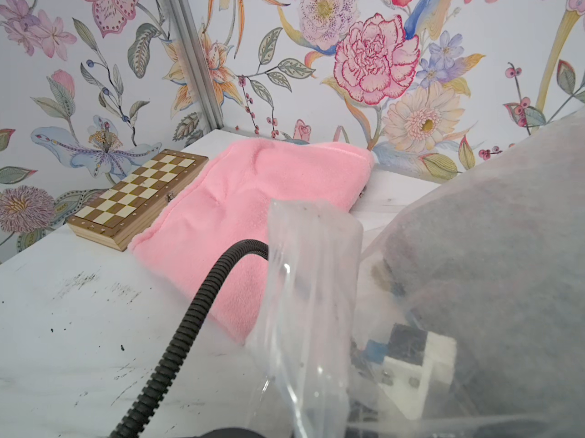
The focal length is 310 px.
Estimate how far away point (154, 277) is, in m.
0.451
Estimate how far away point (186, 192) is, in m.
0.485
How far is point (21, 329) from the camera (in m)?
0.411
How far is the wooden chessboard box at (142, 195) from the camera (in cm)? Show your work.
Real size: about 24.0 cm
Endpoints: (90, 239), (192, 154)
Apparent size = sqrt((192 - 90)^2 + (239 - 154)^2) = 133 px
Distance = focal length * real size / apparent size = 310 * 24.0 / 133 = 55.9 cm
